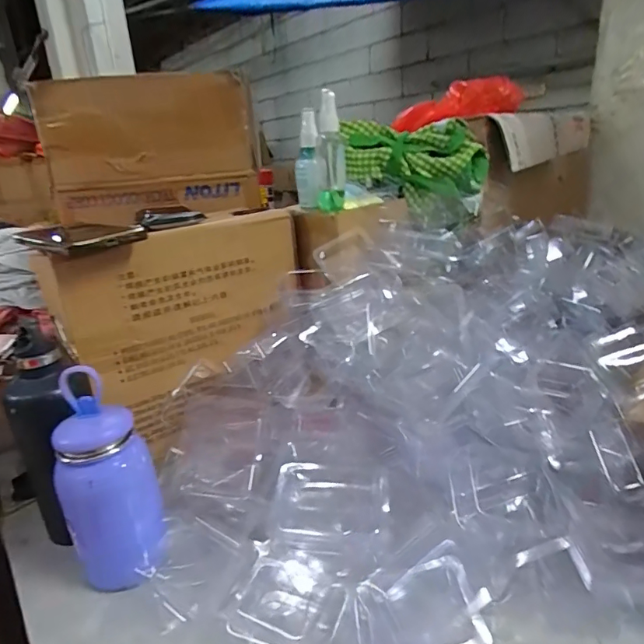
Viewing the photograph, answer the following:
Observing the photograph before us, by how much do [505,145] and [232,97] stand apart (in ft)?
1.35

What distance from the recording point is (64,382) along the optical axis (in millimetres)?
371

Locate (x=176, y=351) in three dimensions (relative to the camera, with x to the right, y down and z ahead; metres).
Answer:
(-0.171, 0.035, 0.545)

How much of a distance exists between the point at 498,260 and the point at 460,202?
0.09 meters

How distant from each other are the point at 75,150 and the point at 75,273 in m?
0.38

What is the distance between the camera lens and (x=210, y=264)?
547 millimetres

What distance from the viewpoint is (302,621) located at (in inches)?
13.82

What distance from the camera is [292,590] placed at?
1.209 feet

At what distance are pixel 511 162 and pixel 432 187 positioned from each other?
0.526 feet

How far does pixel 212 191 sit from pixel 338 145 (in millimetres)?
271

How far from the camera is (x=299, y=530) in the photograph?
1.304 feet

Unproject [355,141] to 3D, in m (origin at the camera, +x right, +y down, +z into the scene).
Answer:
(0.050, -0.269, 0.691)

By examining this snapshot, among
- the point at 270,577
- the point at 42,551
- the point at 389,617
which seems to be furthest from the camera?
the point at 42,551

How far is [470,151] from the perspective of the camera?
61.9 centimetres

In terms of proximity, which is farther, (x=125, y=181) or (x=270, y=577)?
(x=125, y=181)

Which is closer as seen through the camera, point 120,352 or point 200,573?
point 200,573

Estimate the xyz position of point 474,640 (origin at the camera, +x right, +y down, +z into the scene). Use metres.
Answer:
(0.100, 0.210, 0.306)

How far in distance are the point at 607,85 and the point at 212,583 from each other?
1.01 meters

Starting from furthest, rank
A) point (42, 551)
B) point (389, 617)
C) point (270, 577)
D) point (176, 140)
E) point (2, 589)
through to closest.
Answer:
point (2, 589)
point (176, 140)
point (42, 551)
point (270, 577)
point (389, 617)

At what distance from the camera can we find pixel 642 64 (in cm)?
82.0

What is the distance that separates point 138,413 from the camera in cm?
53.8

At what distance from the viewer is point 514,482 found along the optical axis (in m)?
0.39
